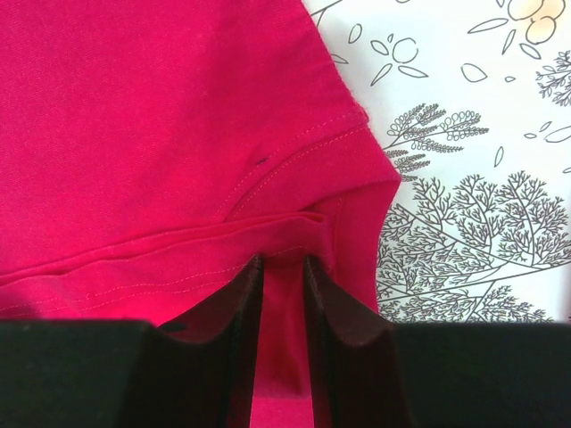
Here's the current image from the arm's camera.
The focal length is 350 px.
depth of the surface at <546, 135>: 4.8 in
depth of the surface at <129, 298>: 6.7 in
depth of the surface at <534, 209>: 5.2 in
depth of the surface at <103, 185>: 5.9 in
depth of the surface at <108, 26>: 4.9 in
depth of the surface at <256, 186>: 5.5 in
